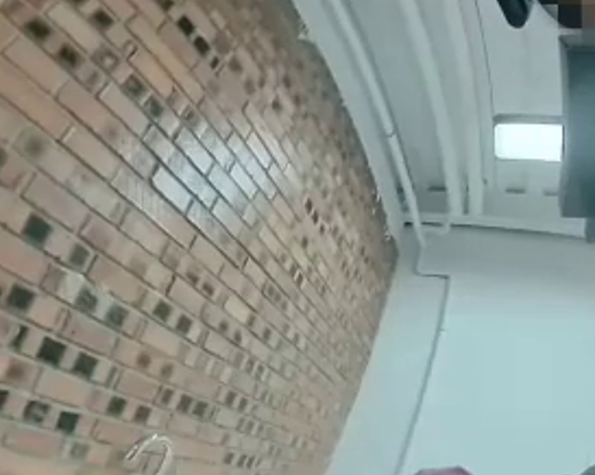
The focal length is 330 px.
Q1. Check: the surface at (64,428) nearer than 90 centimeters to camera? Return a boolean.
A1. True

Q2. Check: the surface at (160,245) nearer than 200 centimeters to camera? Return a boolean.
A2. True

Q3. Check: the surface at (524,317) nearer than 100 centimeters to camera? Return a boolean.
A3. False

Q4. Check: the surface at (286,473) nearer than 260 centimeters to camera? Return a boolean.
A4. True

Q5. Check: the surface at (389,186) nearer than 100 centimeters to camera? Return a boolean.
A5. False

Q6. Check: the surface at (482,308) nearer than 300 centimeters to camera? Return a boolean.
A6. True

